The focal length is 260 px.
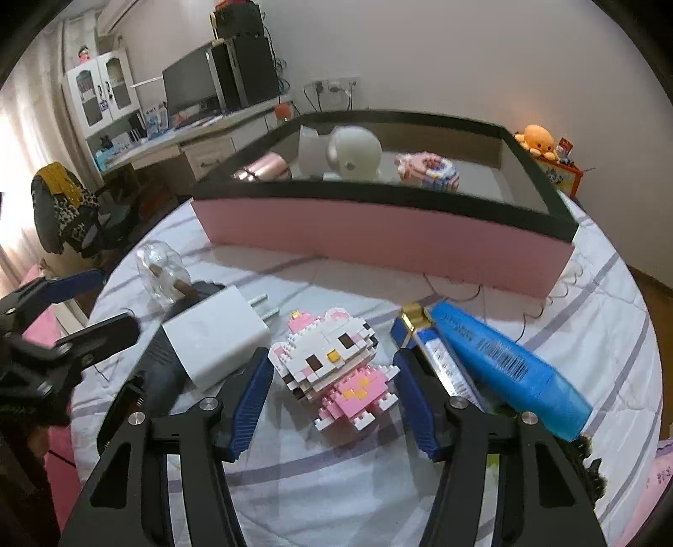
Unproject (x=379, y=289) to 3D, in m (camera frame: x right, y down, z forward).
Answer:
(0.029, 0.001, 0.156)

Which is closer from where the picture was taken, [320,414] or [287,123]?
[320,414]

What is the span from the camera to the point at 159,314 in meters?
0.165

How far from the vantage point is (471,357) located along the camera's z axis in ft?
0.332

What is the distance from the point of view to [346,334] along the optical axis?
0.103m

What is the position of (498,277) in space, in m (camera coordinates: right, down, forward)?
(0.104, -0.007, 0.137)

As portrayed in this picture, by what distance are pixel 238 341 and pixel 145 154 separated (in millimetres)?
1471

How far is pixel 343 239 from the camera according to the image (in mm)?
165

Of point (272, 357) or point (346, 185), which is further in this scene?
point (346, 185)

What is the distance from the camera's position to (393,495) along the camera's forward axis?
0.263 feet

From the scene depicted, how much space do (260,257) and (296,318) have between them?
0.088 meters

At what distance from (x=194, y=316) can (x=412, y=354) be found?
0.109m

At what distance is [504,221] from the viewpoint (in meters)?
0.112

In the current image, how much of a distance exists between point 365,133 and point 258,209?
0.097 meters

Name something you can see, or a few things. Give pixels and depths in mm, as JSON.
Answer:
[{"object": "blue tube", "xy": [509, 366], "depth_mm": 90}, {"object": "cat", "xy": [332, 361], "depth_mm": 97}, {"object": "charger", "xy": [214, 336], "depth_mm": 120}]

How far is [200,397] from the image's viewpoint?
120mm

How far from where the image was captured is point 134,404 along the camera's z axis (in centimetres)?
10.9

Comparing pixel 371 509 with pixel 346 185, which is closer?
pixel 371 509
